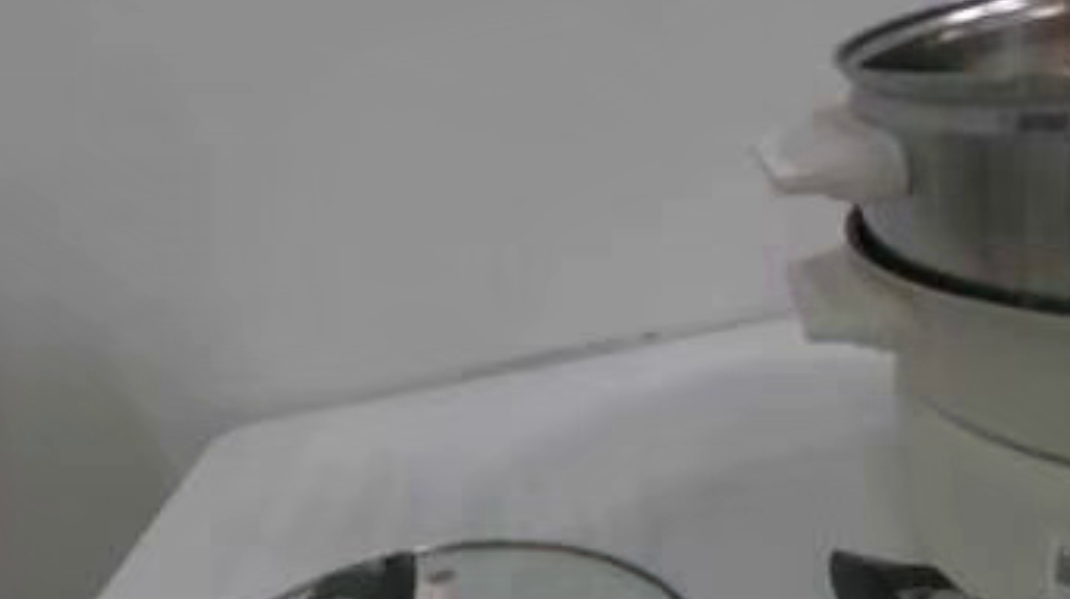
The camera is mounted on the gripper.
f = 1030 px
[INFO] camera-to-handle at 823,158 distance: 36.5 cm
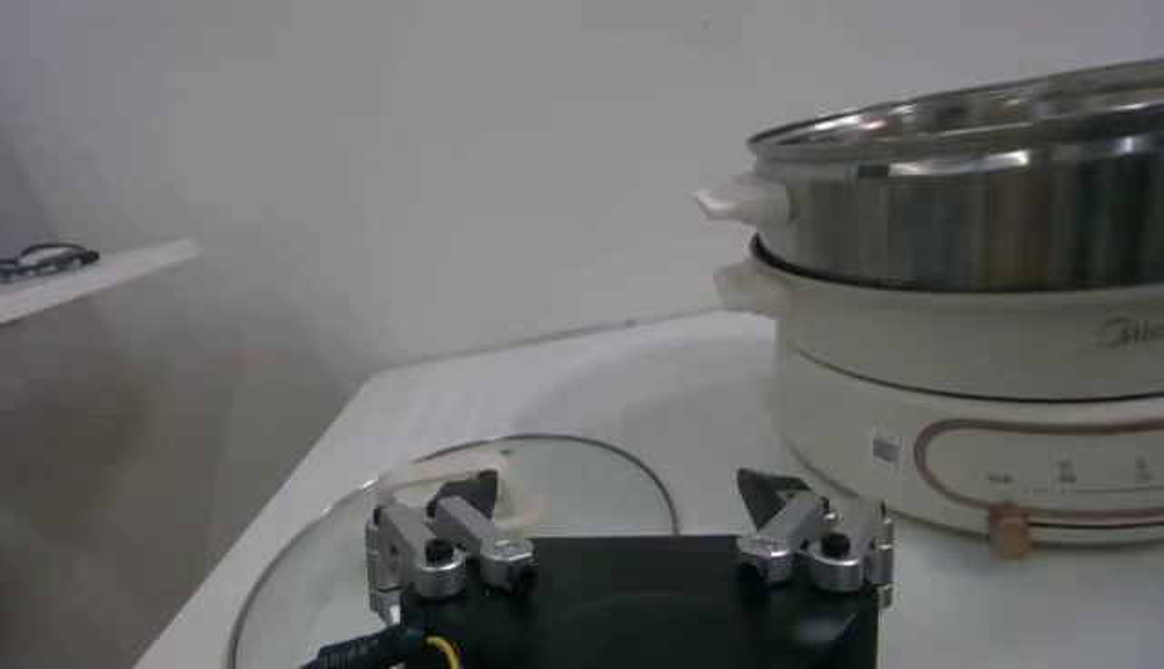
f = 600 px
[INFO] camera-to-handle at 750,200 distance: 34.6 cm
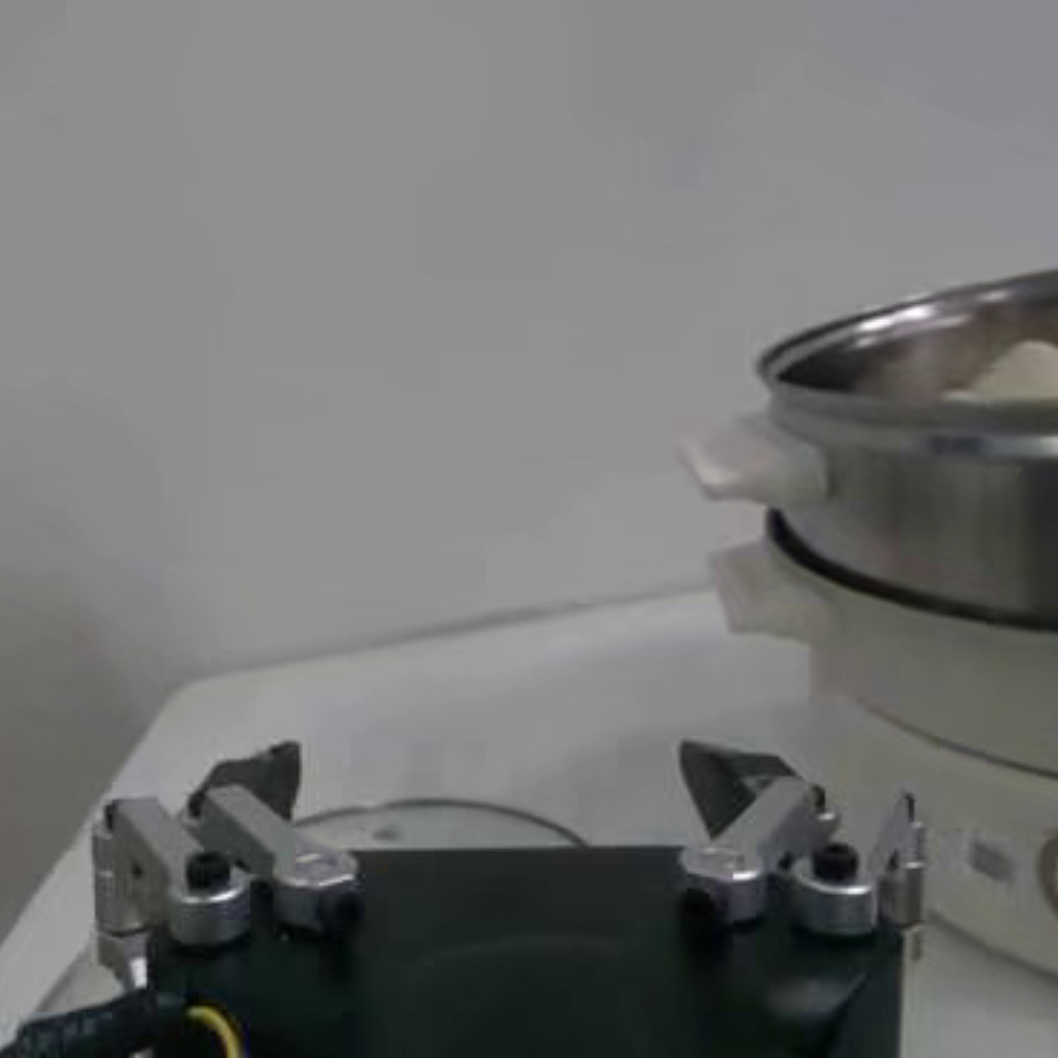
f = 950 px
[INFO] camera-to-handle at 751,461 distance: 36.4 cm
